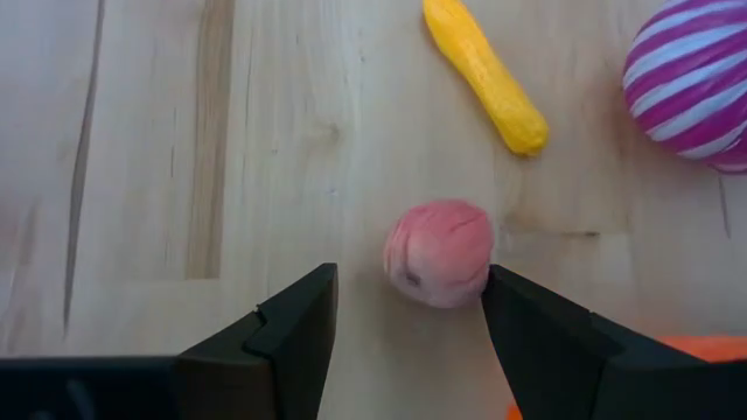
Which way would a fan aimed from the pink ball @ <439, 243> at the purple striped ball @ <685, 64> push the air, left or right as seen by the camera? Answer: right
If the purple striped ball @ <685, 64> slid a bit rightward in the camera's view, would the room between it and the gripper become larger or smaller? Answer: larger
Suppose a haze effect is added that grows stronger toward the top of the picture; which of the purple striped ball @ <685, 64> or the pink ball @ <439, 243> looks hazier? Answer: the purple striped ball
